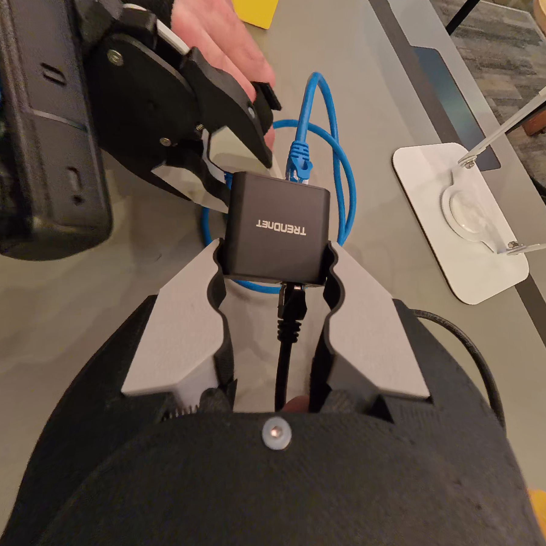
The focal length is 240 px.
The surface at (x=545, y=157) lies at roughly 75 in from the camera.
The surface at (x=462, y=164) has a depth from the camera of 13 in.
The scene depth at the surface at (x=43, y=270) is 7 in.
Measured from the camera, the closer of the surface at (x=519, y=197) and the surface at (x=4, y=198) is the surface at (x=4, y=198).
For the surface at (x=234, y=211) versus the surface at (x=118, y=175), closer to the camera is the surface at (x=234, y=211).
From the surface at (x=519, y=197) to the surface at (x=462, y=164) it is 6 in.
